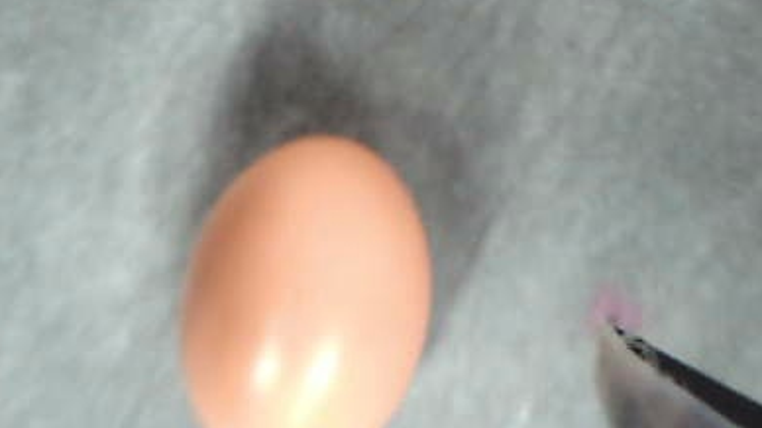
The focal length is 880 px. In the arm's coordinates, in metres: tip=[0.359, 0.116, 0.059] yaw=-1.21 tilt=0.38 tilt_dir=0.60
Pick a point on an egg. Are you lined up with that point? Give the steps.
Egg: pixel (309, 305)
Spot straight below the gripper: (317, 332)
Gap right in the image ≈ -0.001 m
Gap up in the image ≈ 0.005 m
Image right, in the arm's axes = (cos(yaw), sin(yaw)) = (cos(-1.21), sin(-1.21)) = (0.353, -0.936)
Image up, in the arm's axes = (-sin(yaw), cos(yaw)) = (0.936, 0.353)
Move = gap right × image right + gap up × image up = -0.001 × (0.353, -0.936) + 0.005 × (0.936, 0.353) = (0.004, 0.003) m
New position = tip + move = (0.359, 0.116) + (0.004, 0.003) = (0.363, 0.119) m
Length of the move = √(0.004² + 0.003²) = 0.005 m
Lined up (within 0.02 m)? 0.005 < 0.02, so yes
